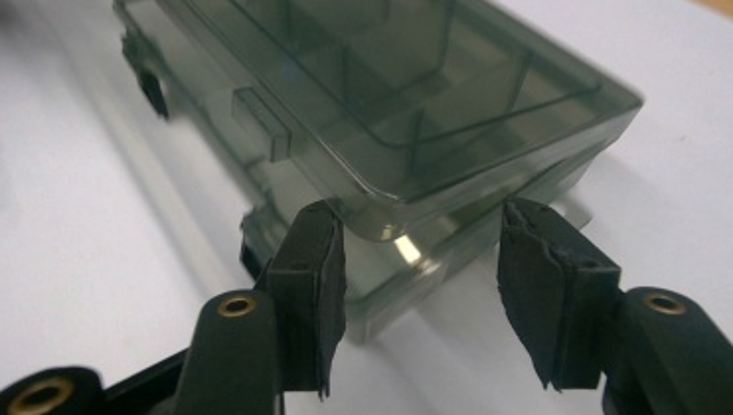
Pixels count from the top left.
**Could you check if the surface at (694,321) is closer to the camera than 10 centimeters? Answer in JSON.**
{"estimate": true}

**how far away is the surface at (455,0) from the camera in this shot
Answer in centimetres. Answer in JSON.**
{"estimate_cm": 19.7}

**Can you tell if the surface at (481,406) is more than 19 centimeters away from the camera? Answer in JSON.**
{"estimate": false}

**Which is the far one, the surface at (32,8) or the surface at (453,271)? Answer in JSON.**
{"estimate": "surface at (32,8)"}

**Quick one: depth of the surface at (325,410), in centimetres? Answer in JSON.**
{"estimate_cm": 13.9}

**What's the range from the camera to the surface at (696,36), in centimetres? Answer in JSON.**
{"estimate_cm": 25.9}

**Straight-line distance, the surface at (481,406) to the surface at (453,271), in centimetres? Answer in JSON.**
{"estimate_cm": 4.7}

